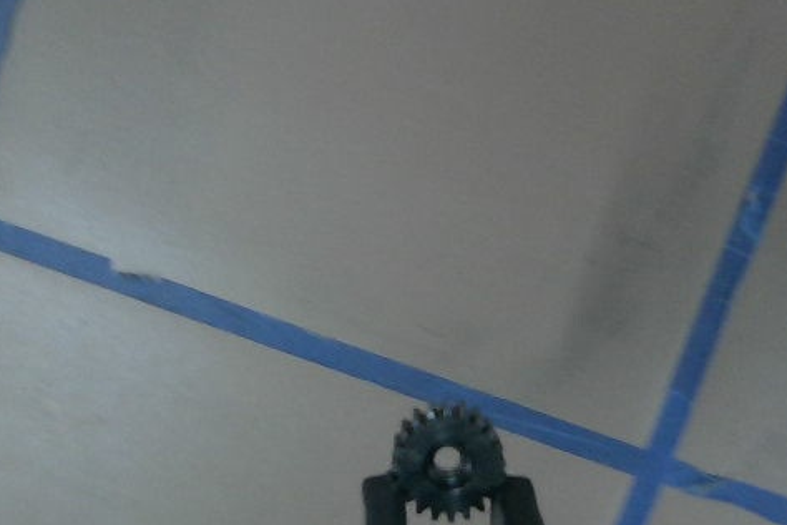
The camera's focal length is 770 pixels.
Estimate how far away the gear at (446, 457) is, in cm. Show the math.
Real size: about 2.2 cm
Edges: (441, 405), (453, 518)
Apparent size = sqrt((453 - 441)^2 + (518 - 405)^2) = 114 px
Depth = focal length * real size / apparent size = 770 * 2.2 / 114 = 14.9 cm
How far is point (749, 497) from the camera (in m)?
0.264
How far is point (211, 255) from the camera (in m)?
0.254
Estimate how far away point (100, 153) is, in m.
0.250
